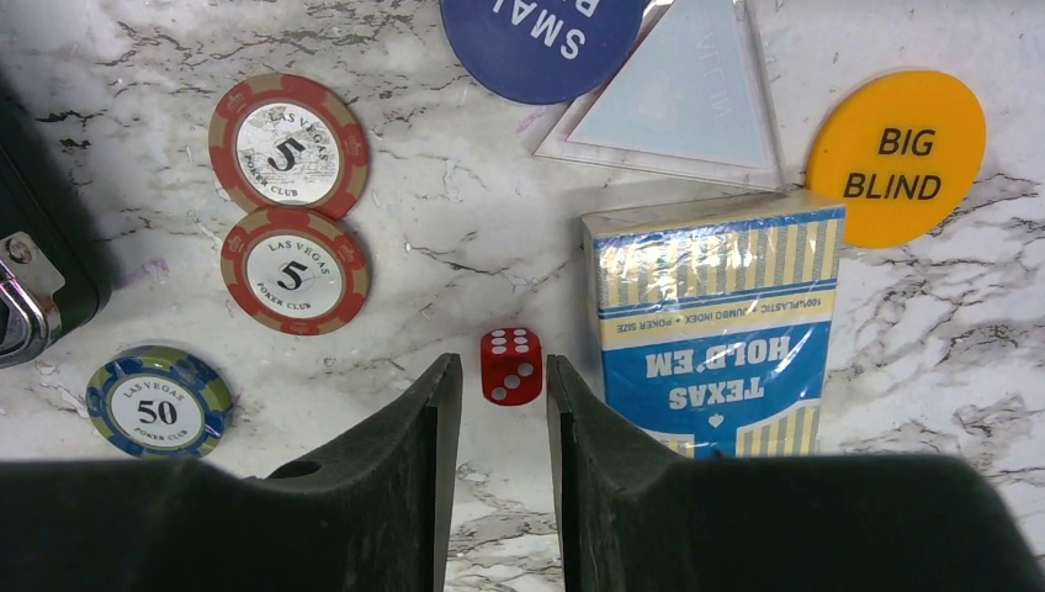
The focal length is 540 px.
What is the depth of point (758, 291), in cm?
14.1
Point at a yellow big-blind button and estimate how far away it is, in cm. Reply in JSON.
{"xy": [903, 153], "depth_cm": 14.6}
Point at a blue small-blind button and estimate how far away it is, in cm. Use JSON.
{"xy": [544, 30], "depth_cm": 12.5}
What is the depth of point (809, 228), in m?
0.135
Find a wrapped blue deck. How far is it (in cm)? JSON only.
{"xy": [715, 321], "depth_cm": 14.4}
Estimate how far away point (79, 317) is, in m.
0.131
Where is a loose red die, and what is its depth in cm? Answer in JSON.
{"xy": [512, 368], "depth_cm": 15.1}
